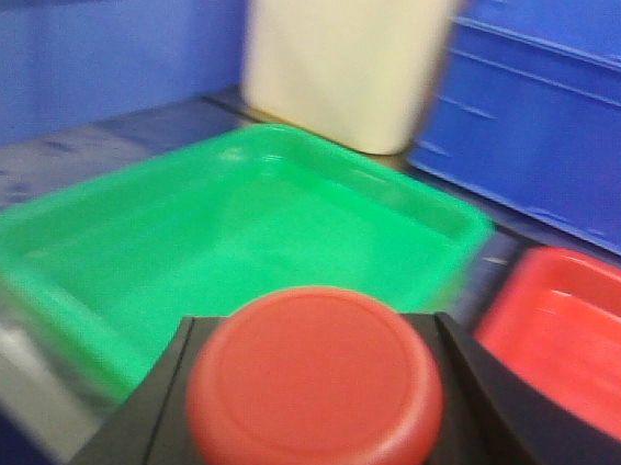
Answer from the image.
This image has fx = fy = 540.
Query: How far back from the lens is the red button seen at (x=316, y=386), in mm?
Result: 85
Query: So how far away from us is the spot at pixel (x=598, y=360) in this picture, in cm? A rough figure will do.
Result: 38
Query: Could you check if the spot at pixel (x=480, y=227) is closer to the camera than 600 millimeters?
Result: Yes.
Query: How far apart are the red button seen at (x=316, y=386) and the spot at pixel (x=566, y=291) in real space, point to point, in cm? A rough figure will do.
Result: 40
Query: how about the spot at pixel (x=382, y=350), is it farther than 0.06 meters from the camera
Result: Yes.
